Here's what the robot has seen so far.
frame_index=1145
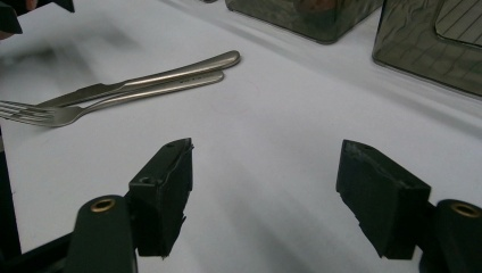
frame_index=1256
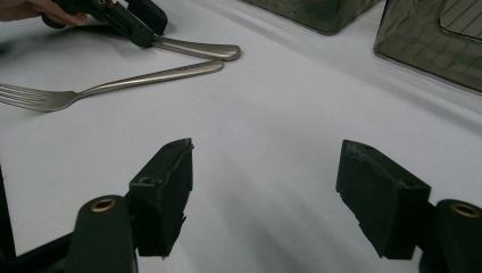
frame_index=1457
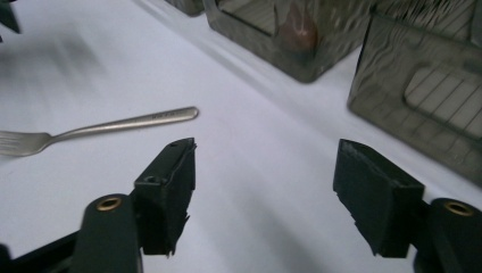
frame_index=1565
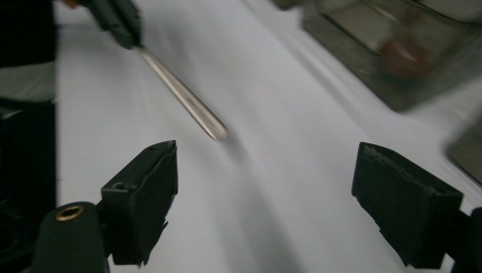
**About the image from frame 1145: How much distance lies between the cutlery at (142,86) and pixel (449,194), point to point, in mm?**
around 229 millimetres

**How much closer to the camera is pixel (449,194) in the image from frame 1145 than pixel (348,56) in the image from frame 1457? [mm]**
101 millimetres

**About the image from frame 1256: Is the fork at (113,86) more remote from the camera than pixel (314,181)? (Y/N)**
Y

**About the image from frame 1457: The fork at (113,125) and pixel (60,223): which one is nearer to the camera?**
pixel (60,223)

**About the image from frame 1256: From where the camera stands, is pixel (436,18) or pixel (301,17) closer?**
pixel (436,18)

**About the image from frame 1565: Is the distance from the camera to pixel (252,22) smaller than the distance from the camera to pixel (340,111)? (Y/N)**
N

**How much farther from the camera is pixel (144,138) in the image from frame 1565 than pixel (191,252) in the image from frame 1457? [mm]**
61 millimetres

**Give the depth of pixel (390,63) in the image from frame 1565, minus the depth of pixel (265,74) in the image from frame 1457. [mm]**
-44 millimetres

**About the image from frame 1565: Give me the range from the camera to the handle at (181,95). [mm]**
around 181 millimetres

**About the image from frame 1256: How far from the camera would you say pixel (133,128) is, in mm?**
around 181 millimetres

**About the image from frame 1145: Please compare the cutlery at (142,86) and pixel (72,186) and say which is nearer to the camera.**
pixel (72,186)

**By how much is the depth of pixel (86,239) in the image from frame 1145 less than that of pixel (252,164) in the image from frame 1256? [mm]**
94 millimetres

